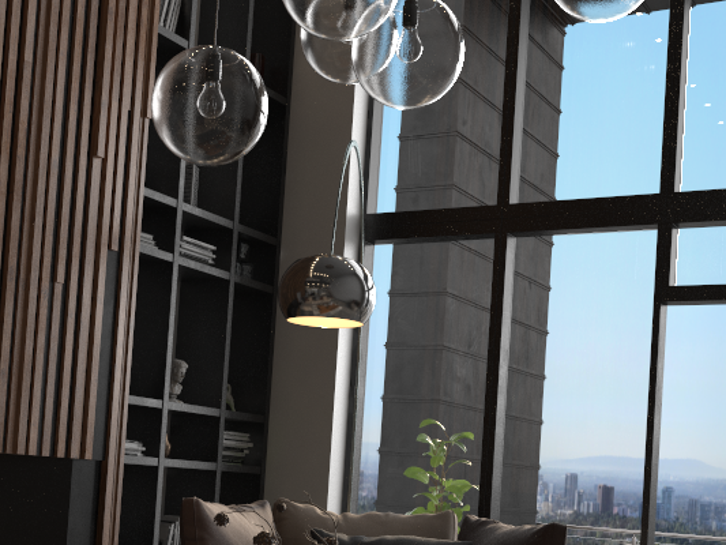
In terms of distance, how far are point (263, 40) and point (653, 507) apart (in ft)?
11.4

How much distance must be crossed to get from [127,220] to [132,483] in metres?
1.38

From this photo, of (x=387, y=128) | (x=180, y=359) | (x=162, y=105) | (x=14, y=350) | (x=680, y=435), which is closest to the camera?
(x=162, y=105)

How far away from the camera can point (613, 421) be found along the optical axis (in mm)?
6124

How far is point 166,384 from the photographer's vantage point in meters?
5.95

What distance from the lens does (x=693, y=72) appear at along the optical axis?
6290mm

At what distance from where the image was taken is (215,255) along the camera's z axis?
6.56 m

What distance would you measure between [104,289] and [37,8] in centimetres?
121

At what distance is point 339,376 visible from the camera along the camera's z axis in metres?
6.66

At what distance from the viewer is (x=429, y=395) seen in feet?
21.8

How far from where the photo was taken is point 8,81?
15.9ft

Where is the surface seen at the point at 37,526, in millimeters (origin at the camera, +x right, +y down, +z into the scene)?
(-1421, 1102, 5036)

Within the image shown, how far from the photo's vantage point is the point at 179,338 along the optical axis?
658cm

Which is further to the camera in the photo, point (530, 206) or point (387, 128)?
point (387, 128)

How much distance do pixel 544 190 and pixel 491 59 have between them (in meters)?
0.83

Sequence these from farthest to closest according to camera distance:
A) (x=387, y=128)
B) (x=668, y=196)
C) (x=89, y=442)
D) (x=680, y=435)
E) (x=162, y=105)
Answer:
(x=680, y=435), (x=387, y=128), (x=668, y=196), (x=89, y=442), (x=162, y=105)

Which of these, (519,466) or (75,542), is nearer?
(75,542)

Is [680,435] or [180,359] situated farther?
[680,435]

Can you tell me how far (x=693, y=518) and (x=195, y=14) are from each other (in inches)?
746

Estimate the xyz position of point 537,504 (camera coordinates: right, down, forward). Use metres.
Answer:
(0.91, 1.21, 6.22)

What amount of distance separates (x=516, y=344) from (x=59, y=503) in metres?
2.62

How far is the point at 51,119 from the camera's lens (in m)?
5.10

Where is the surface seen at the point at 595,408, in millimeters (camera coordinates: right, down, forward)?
(1190, 700, 6180)
